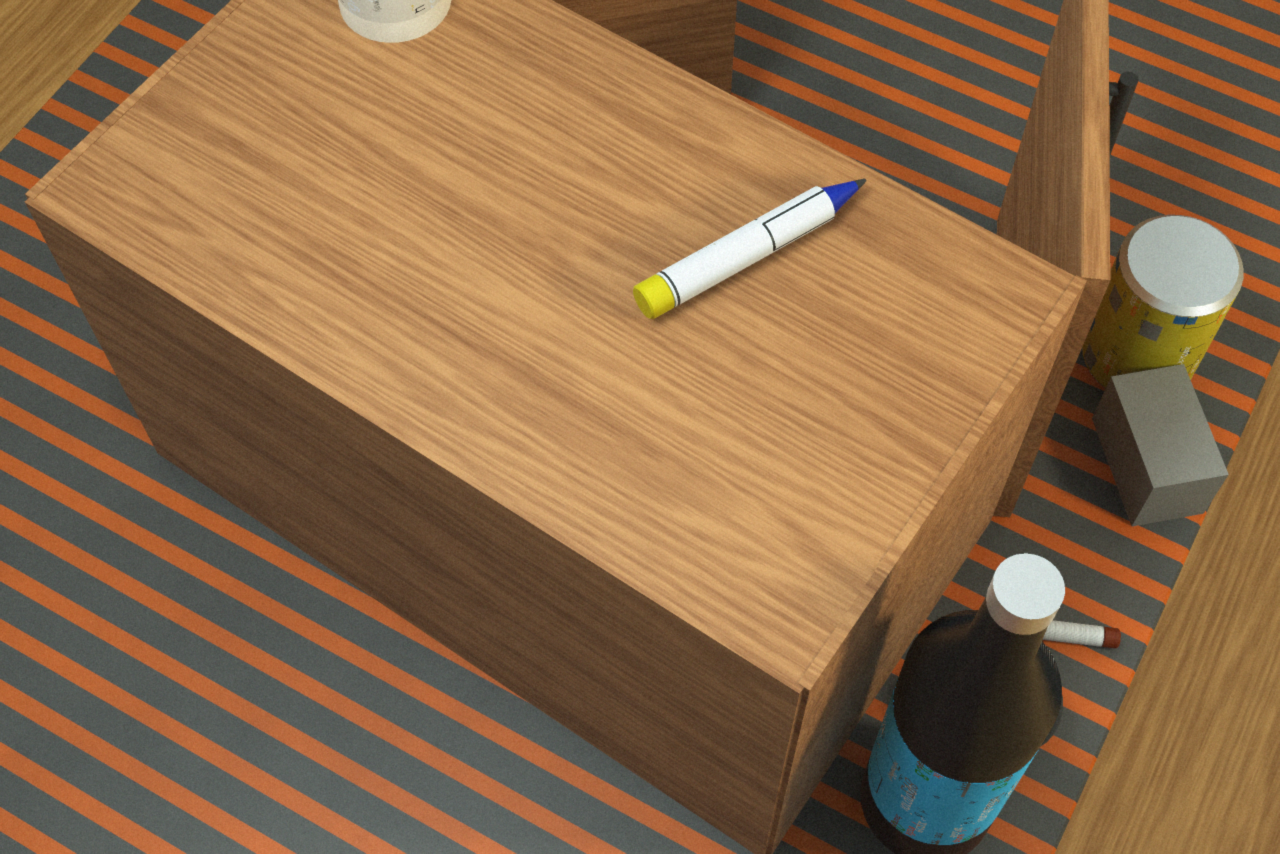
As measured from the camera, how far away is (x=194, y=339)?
0.865 metres

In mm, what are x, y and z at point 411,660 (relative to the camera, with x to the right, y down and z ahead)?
(-136, 139, 1026)

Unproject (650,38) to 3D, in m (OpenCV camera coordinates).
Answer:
(0.007, -0.253, 1.117)

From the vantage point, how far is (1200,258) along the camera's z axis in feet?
3.385

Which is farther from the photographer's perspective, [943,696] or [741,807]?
[741,807]

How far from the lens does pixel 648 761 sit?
0.955 metres

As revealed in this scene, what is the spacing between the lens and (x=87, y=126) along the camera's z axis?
4.012ft

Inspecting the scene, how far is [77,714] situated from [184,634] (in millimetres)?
76

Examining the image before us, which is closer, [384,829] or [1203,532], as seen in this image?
[384,829]

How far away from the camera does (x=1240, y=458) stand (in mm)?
1912

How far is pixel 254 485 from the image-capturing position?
3.319ft

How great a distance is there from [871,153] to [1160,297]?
266mm

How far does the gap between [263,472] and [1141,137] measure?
0.658 meters

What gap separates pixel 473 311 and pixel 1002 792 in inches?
14.05

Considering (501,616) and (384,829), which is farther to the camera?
(384,829)

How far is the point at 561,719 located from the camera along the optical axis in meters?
0.998

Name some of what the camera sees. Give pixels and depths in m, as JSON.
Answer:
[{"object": "bottle", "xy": [966, 716], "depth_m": 0.790}, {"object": "can", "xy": [1163, 298], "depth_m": 1.018}]

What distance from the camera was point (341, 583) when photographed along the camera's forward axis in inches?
41.36
